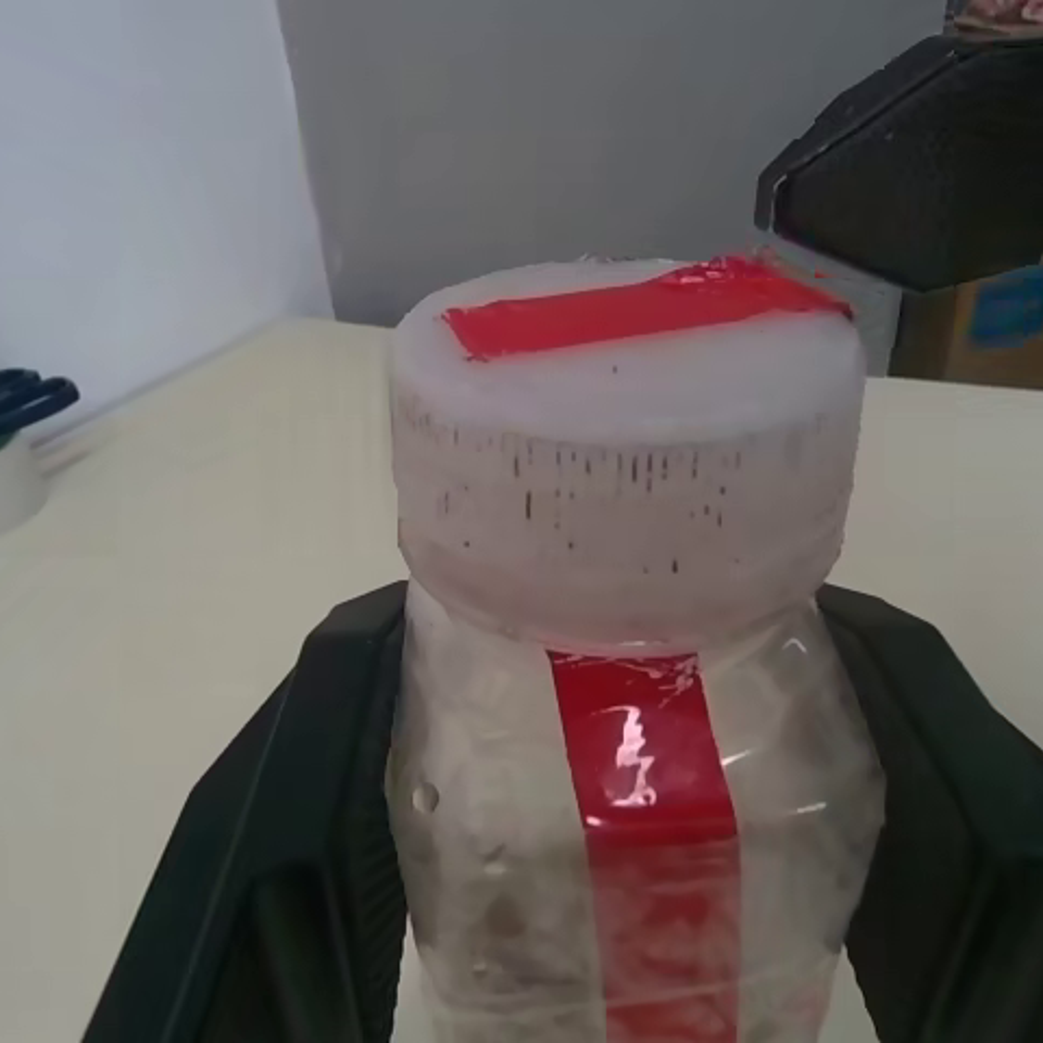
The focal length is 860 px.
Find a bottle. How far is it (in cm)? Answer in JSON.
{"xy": [635, 783], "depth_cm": 6.3}
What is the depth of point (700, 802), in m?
0.063
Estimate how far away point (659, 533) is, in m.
0.061
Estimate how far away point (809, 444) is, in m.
0.062
